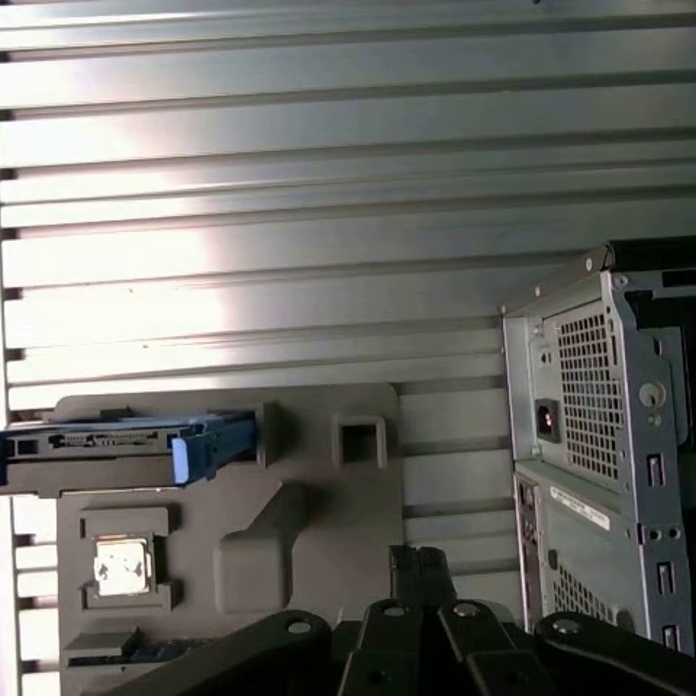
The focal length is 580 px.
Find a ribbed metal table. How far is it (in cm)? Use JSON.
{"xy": [354, 174], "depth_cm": 37.9}
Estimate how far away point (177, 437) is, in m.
0.218
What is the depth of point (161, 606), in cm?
34.7
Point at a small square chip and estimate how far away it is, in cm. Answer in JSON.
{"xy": [122, 567], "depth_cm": 34.6}
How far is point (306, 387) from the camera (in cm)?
36.8
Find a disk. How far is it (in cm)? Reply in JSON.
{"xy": [108, 448], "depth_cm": 21.6}
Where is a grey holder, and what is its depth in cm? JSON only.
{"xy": [331, 508], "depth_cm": 36.5}
